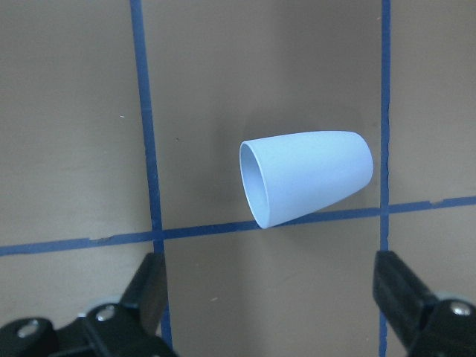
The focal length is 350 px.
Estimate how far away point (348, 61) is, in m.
0.35
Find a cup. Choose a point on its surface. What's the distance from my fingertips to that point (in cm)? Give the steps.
Where the fingertips would meet: at (269, 261), depth ≈ 15.9 cm
Cup: at (294, 174), depth ≈ 28.0 cm
Forward = object depth - fingertip depth = 28.0 - 15.9 = 12.1 cm
Right of the fingertips ≈ 2.9 cm
Down from the fingertips ≈ -4.1 cm
Distance = √(forward² + right² + down²) = √(12.1² + 2.9² + (-4.1)²) = 13.1 cm
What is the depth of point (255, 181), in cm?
33.1
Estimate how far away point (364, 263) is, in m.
0.38
